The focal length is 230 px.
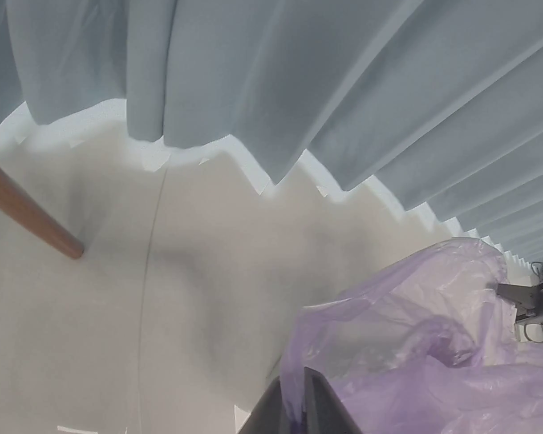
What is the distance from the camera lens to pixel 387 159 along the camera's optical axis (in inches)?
16.42

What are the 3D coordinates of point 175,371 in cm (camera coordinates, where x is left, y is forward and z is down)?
(14.0, 26.4, 20.9)

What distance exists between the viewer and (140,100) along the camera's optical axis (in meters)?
0.287

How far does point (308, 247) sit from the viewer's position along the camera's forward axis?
438mm

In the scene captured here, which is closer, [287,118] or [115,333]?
[115,333]

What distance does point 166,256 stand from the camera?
332 mm

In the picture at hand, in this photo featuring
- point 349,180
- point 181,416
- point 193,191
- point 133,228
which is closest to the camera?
point 181,416

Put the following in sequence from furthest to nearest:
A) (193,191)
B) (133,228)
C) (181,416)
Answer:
1. (193,191)
2. (133,228)
3. (181,416)

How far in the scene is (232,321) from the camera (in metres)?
0.326

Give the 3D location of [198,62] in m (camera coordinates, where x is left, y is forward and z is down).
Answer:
(0.091, 0.256, -0.192)

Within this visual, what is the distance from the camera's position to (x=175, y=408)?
239 mm

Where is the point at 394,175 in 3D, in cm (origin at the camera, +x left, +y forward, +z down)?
(-30.7, 53.6, -11.3)

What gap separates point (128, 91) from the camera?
271 millimetres

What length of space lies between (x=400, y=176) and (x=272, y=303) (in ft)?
1.436

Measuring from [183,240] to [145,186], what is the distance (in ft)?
0.372

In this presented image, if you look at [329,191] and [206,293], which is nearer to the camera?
[206,293]

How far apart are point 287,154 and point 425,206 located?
1.719ft

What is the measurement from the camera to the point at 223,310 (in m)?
0.329

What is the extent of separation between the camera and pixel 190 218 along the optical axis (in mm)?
373

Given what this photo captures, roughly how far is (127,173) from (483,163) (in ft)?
2.246

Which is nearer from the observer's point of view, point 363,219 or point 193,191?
point 193,191

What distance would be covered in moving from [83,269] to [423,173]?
26.95 inches

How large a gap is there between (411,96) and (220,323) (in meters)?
0.465
